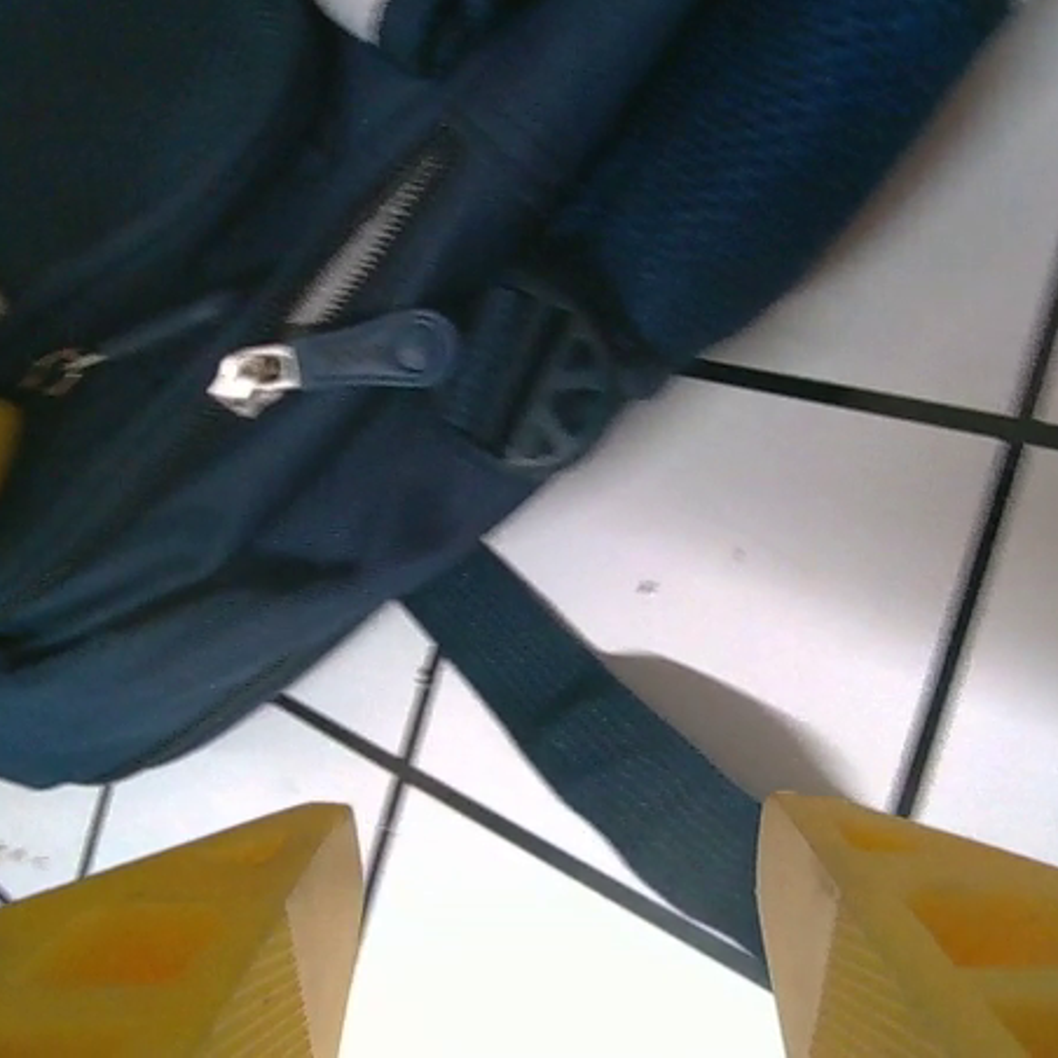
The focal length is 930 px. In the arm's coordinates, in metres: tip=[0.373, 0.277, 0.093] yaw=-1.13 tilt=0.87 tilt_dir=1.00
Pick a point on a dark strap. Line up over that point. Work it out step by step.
Dark strap: pixel (584, 731)
Where the gripper would land: (800, 797)
Offset right in the image ≈ -0.041 m
Offset up in the image ≈ 0.012 m
Image right, in the arm's axes = (cos(yaw), sin(yaw)) = (cos(-1.13), sin(-1.13)) = (0.427, -0.904)
Image up, in the arm's axes = (-sin(yaw), cos(yaw)) = (0.904, 0.427)
Move = offset right × image right + offset up × image up = -0.041 × (0.427, -0.904) + 0.012 × (0.904, 0.427) = (-0.007, 0.042) m
New position = tip + move = (0.373, 0.277) + (-0.007, 0.042) = (0.366, 0.319) m
Distance to move = √((-0.007)² + 0.042²) = 0.043 m
Lined up to begin with (within 0.02 m)? 0.043 ≥ 0.02, so no
